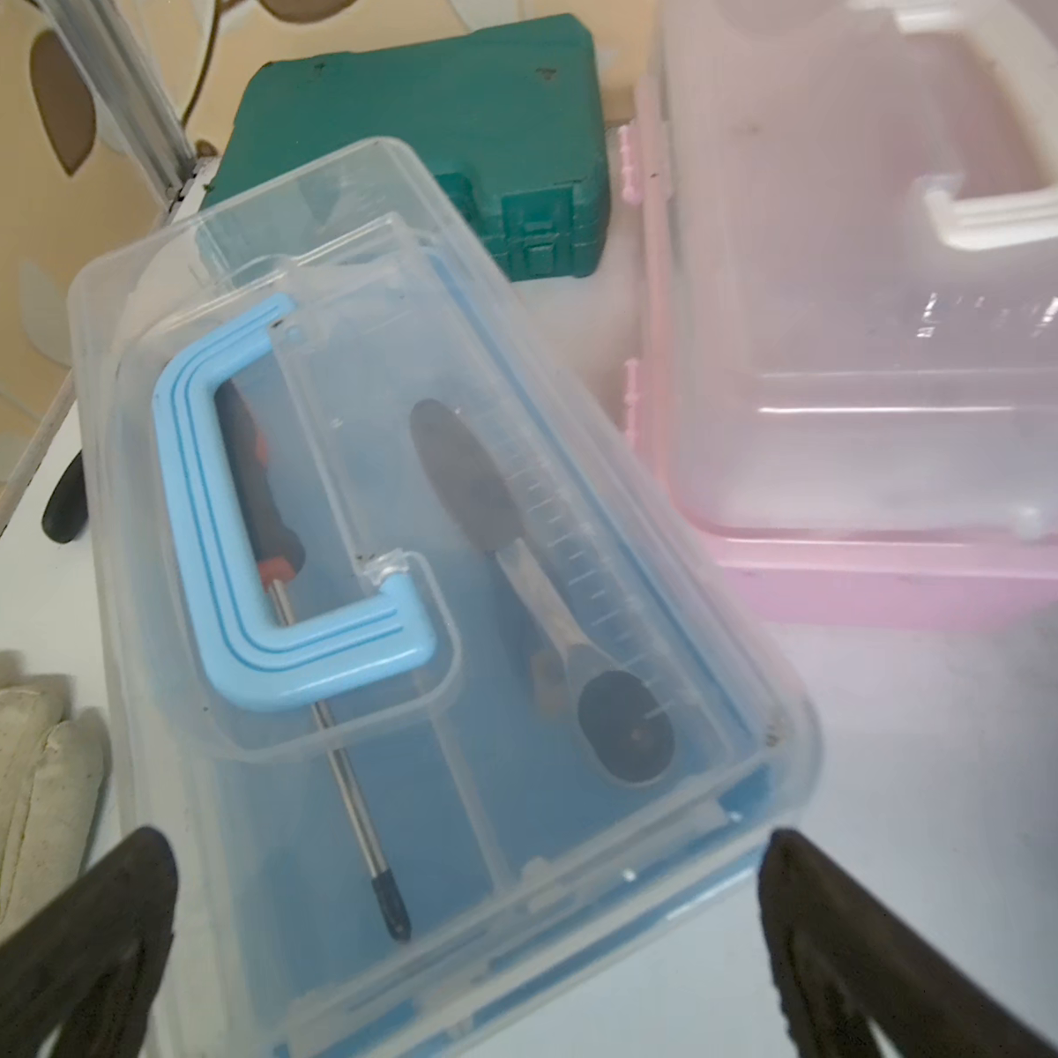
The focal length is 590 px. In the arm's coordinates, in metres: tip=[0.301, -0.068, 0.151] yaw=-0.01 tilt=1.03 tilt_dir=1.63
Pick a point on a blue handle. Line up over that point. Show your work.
Blue handle: pixel (272, 666)
Where the gripper would land: (510, 892)
Offset right in the picture ≈ -0.051 m
Offset up in the picture ≈ 0.041 m
Picture right, in the arm's axes = (cos(yaw), sin(yaw)) = (cos(-0.01), sin(-0.01)) = (1.000, -0.010)
Picture up, in the arm's axes = (-sin(yaw), cos(yaw)) = (0.010, 1.000)
Move = offset right × picture right + offset up × picture up = -0.051 × (1.000, -0.010) + 0.041 × (0.010, 1.000) = (-0.051, 0.042) m
New position = tip + move = (0.301, -0.068) + (-0.051, 0.042) = (0.250, -0.026) m
Length of the move = √((-0.051)² + 0.042²) = 0.066 m
Lined up before the move (within 0.02 m)? 0.066 ≥ 0.02, so no
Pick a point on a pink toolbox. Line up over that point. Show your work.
Pink toolbox: pixel (972, 380)
Where the gripper would land: (510, 892)
Offset right in the picture ≈ 0.128 m
Offset up in the picture ≈ 0.101 m
Picture right, in the arm's axes = (cos(yaw), sin(yaw)) = (cos(-0.01), sin(-0.01)) = (1.000, -0.010)
Picture up, in the arm's axes = (-sin(yaw), cos(yaw)) = (0.010, 1.000)
Move = offset right × picture right + offset up × picture up = 0.128 × (1.000, -0.010) + 0.101 × (0.010, 1.000) = (0.129, 0.100) m
New position = tip + move = (0.301, -0.068) + (0.129, 0.100) = (0.430, 0.032) m
Length of the move = √(0.129² + 0.100²) = 0.163 m
Lined up before the move (within 0.02 m)? 0.163 ≥ 0.02, so no
